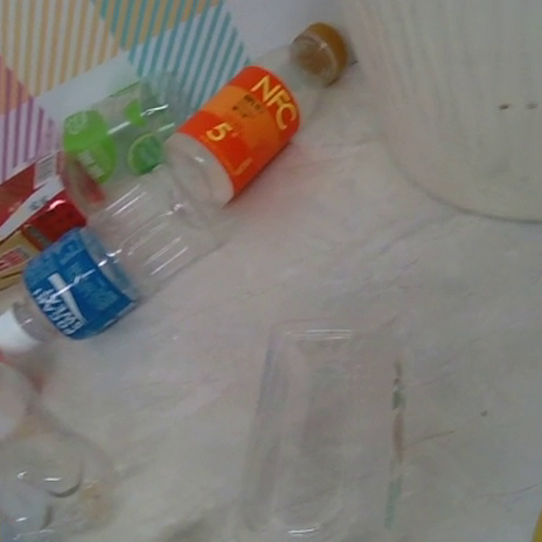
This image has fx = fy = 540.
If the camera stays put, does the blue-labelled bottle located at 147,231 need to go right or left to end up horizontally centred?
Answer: Right
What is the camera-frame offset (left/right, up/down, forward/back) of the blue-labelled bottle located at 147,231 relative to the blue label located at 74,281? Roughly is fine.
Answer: 2 in right, 1 in up, 0 in back
